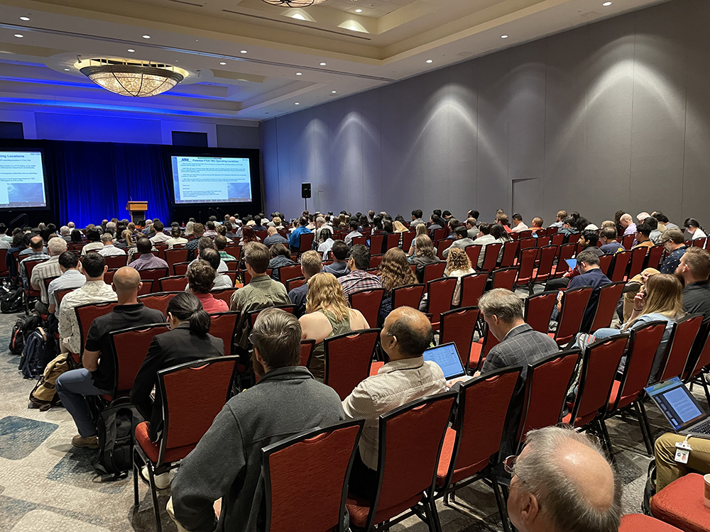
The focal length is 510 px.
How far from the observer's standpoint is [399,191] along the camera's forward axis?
59.5 feet

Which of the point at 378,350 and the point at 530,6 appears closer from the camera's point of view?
the point at 378,350

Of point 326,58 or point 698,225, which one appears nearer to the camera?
point 698,225

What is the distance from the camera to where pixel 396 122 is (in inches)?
704

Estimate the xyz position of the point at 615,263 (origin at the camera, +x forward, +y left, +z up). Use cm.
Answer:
(670, -342, 3)

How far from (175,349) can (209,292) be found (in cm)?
162

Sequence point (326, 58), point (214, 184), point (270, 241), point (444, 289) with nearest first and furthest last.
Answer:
point (444, 289), point (270, 241), point (326, 58), point (214, 184)

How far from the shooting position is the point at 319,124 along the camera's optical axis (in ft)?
70.5

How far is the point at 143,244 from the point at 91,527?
4564mm

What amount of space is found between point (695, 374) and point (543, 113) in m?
11.1

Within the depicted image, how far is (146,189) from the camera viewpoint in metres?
22.4

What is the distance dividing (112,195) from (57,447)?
2029cm

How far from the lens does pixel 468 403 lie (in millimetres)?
2270

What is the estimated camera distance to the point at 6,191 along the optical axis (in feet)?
61.6

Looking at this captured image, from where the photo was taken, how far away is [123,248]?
1000 cm

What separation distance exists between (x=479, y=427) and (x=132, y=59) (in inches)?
583

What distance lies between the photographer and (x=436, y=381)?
235 centimetres

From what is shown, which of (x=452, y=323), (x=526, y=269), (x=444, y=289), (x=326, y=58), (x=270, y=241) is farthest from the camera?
(x=326, y=58)

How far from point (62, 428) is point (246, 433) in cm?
292

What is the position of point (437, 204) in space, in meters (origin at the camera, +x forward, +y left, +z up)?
(16.77, -2.69, 2.02)

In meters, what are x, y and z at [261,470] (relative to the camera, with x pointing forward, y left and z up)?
(1.72, 0.31, -0.69)

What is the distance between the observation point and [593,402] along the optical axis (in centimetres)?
298

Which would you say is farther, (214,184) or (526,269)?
(214,184)
